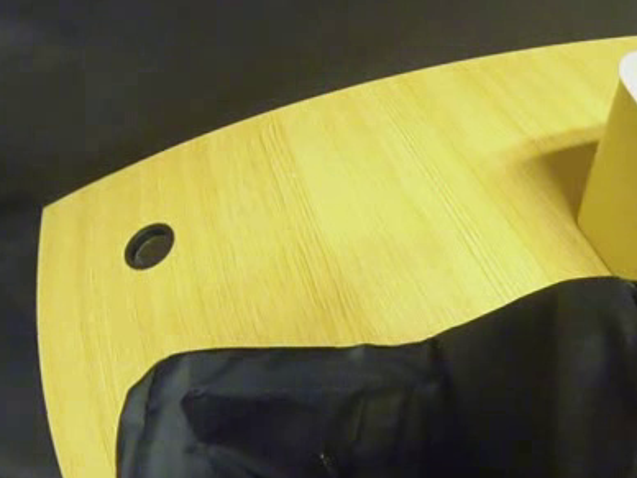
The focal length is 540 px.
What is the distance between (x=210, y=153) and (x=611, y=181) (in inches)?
17.87

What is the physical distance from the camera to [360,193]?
0.541 meters

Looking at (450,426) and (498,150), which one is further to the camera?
(498,150)

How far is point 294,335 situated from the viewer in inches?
17.71

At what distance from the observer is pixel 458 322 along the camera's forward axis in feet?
1.383

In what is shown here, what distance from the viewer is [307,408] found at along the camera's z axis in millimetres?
345

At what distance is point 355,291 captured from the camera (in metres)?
0.465

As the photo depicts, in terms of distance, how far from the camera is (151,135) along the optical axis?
2.036 ft

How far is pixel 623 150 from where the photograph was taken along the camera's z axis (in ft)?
1.142

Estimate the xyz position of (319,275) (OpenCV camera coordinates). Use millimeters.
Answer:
(1, 36, 485)

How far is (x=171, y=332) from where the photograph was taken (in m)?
0.485

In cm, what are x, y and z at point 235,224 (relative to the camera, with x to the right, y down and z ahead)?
(-8.9, -1.9, 55.1)

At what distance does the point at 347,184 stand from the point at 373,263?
0.381ft

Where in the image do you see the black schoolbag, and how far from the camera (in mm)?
(388, 477), 307 mm

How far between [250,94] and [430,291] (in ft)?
1.160

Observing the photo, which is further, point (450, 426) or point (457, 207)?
point (457, 207)

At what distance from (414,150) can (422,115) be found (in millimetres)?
66

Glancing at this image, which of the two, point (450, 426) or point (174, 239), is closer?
point (450, 426)
